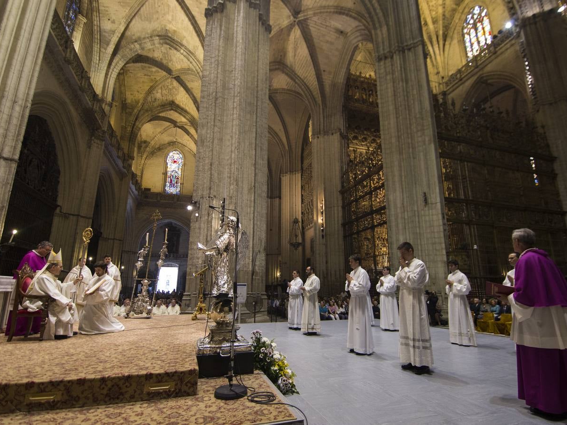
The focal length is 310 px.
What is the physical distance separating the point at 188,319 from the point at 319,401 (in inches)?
194

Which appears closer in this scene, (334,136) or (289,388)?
(289,388)

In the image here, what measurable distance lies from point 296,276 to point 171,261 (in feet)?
76.7

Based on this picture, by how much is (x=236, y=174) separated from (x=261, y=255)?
8.41ft

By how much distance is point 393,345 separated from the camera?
19.8 ft

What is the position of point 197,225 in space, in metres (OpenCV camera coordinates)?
(-2.53, 0.38, 9.29)

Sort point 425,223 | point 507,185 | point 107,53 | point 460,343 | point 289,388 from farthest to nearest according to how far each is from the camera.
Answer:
point 107,53 → point 507,185 → point 425,223 → point 460,343 → point 289,388

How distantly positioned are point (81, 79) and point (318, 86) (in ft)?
42.0

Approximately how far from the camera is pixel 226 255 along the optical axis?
15.3 ft

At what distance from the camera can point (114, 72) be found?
17234 millimetres

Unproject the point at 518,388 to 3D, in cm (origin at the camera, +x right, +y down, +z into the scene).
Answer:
(220, 165, 288)

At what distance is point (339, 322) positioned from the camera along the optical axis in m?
10.8

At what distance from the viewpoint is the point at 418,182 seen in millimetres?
11085

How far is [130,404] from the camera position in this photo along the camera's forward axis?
2.36m

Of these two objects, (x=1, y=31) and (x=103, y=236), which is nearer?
(x=1, y=31)

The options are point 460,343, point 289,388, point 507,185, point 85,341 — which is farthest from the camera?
point 507,185

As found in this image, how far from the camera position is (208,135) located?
979cm

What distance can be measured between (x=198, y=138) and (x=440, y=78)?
19088 mm

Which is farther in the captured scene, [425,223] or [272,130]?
[272,130]

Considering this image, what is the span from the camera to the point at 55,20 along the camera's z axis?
10.8 m

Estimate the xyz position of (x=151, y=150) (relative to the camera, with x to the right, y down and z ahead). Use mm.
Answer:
(-12090, -5657, 28930)

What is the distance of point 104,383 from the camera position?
2.36 metres

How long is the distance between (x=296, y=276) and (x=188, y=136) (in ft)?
76.2
